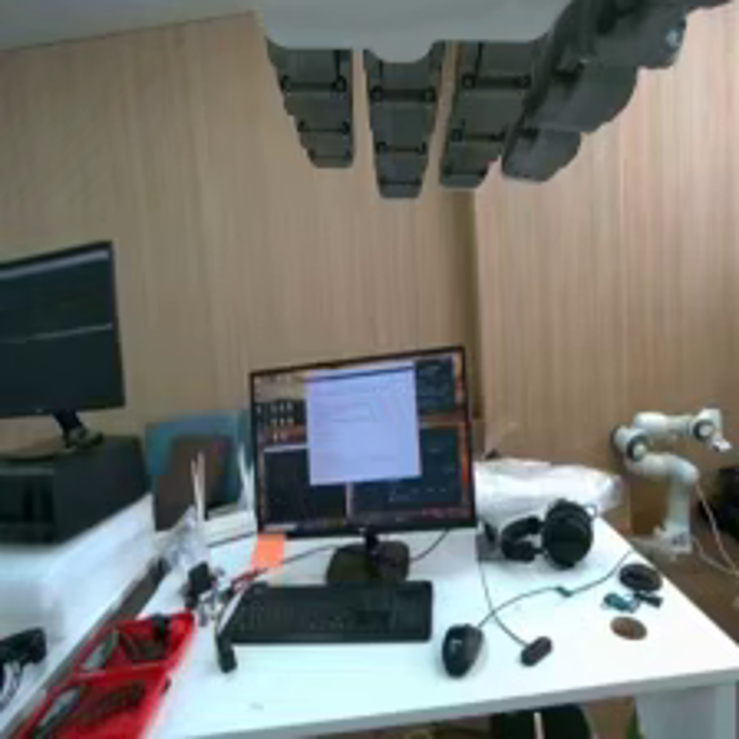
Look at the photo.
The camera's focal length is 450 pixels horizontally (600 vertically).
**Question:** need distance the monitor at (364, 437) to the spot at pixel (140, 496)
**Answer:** distance from the monitor at (364, 437) to the spot at pixel (140, 496) is roughly 70 cm

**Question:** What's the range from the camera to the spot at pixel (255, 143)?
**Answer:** The spot at pixel (255, 143) lies at roughly 269 cm from the camera.

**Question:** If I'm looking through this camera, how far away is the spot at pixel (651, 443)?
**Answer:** From the viewpoint of this photo, the spot at pixel (651, 443) is 257 cm away.

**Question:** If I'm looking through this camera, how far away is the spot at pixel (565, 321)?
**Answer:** From the lens, the spot at pixel (565, 321) is about 253 cm away.

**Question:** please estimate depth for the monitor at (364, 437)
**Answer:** The distance from the camera to the monitor at (364, 437) is 110 cm.

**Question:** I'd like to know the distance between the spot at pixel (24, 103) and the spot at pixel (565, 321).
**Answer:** As the crow flies, the spot at pixel (24, 103) to the spot at pixel (565, 321) is 335 cm.

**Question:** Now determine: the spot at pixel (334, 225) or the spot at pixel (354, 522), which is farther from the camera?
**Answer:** Of the pair the spot at pixel (334, 225) and the spot at pixel (354, 522), the one farther out is the spot at pixel (334, 225).

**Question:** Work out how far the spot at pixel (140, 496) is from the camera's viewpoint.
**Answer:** The camera sees the spot at pixel (140, 496) at a depth of 129 cm.

